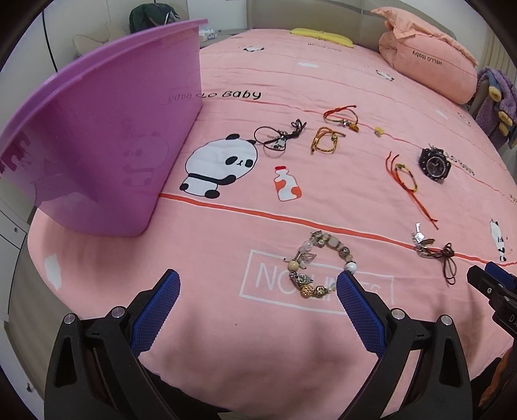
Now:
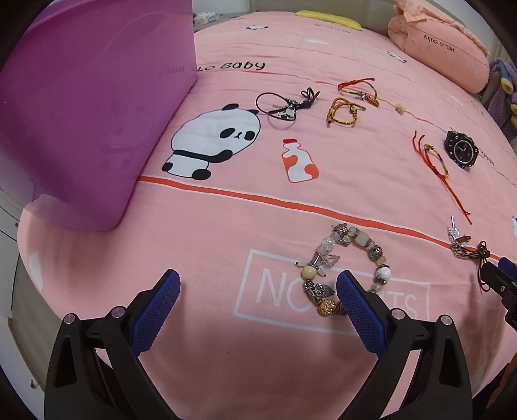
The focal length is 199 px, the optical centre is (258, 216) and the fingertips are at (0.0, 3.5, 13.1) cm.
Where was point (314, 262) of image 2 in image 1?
[297, 258]
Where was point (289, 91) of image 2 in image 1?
[281, 122]
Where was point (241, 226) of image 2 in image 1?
[244, 233]
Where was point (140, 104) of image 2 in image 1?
[155, 129]
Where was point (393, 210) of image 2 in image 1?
[360, 220]
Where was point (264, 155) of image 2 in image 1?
[260, 179]
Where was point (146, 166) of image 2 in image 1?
[166, 185]
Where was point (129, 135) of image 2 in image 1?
[148, 157]
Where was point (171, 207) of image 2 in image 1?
[189, 219]
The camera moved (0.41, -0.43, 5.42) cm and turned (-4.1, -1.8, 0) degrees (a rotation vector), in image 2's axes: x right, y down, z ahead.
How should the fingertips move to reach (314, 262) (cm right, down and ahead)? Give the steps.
In image 1: (297, 258)
Lens distortion: small
With the camera's turn undone = (297, 258) rotated by (4.1, 1.8, 0) degrees = (303, 244)
Parallax in y = 244 - 262 = -18 px
Pixels from centre = 244 - 216 = 28 px
Depth = (focal length * move down - pixels from centre * move ahead) / parallax = (199 * (-0.43) - 28 * 5.42) / (-18) = (-85.57 - 151.76) / (-18) = -237.33 / (-18) = 13.2 cm
Right of the camera: about 3.9 cm
Down from the camera: about 3.2 cm
From the fingertips = (right, down, depth) - fingertips = (3.9, 3.2, 13.2) - (0.0, 3.5, 13.1) = (3.9, -0.3, 0.1) cm
If I closed now, would that point be between the fingertips? maybe
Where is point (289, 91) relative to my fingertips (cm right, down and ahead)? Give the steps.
In image 1: (281, 122)
Lens distortion: too large to triangulate
Depth: about 23.2 cm
Right of the camera: about 4.1 cm
Down from the camera: about -17.1 cm
From the fingertips = (right, down, depth) - fingertips = (4.1, -17.1, 23.2) - (0.0, 3.5, 13.1) = (4.1, -20.6, 10.1) cm
If I closed now, would that point be between the fingertips? no
